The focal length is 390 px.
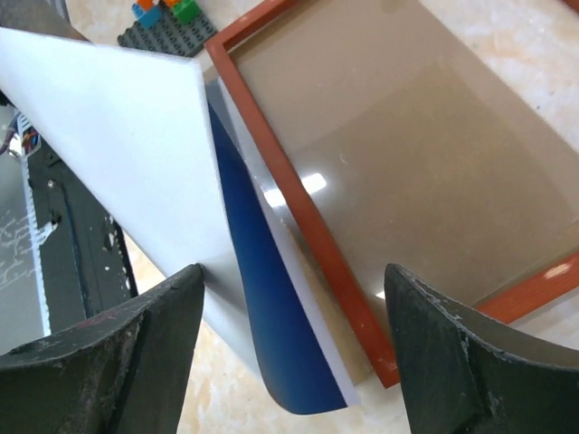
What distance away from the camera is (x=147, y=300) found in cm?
10.5

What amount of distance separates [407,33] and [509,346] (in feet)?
1.348

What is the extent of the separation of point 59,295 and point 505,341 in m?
0.517

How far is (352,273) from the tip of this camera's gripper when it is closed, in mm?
208

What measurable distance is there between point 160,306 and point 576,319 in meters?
0.311

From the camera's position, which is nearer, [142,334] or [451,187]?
[142,334]

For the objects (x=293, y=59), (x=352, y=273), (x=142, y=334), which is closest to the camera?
(x=142, y=334)

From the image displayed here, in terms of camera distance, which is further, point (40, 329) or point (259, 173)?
point (40, 329)

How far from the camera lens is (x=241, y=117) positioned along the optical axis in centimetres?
43.4

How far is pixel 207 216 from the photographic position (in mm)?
129

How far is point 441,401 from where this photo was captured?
0.089 meters

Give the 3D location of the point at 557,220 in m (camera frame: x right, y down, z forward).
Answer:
(0.214, 0.003, 0.302)

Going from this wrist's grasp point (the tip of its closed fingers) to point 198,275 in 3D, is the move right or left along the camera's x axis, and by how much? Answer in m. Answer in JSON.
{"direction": "left", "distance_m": 0.034}

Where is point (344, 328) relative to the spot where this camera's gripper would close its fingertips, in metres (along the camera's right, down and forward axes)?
(0.047, 0.077, 0.192)

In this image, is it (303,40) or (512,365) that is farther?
(303,40)

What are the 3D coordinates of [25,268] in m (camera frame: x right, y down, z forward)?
(-0.341, 0.068, 0.515)

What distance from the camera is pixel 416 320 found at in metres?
0.108

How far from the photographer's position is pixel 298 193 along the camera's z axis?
37.8 cm

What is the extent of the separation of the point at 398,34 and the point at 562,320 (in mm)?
315

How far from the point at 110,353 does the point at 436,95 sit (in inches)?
14.80

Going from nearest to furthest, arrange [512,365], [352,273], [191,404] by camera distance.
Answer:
[512,365] → [352,273] → [191,404]

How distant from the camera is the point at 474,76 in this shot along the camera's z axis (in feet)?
1.201

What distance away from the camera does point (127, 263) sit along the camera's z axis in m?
0.463

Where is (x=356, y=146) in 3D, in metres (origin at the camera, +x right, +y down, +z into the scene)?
(0.068, -0.070, 0.390)

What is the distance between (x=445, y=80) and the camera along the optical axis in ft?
1.233

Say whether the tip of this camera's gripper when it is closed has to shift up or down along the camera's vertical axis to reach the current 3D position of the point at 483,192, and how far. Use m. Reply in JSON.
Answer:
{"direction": "up", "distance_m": 0.043}

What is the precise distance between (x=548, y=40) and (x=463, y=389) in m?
0.397
